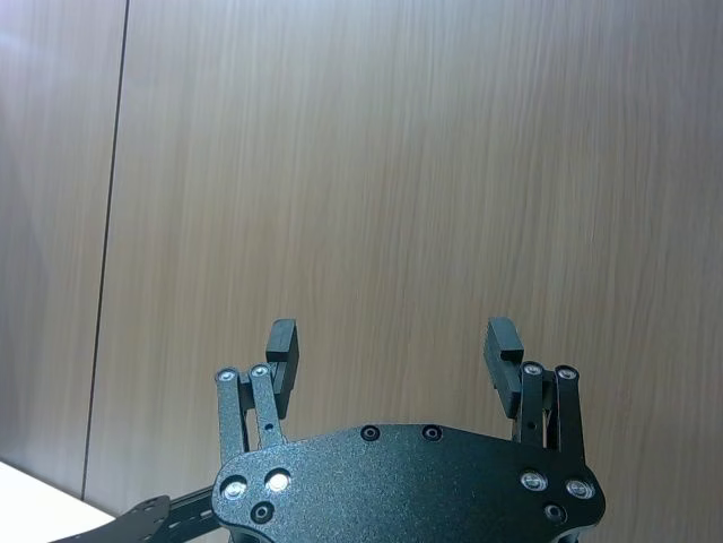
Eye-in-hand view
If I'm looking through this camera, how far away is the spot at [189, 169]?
About 53.8 cm
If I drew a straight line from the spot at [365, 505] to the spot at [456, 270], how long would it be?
About 31.3 cm
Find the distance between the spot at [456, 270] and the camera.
About 40.3 cm
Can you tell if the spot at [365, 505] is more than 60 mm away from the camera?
Yes
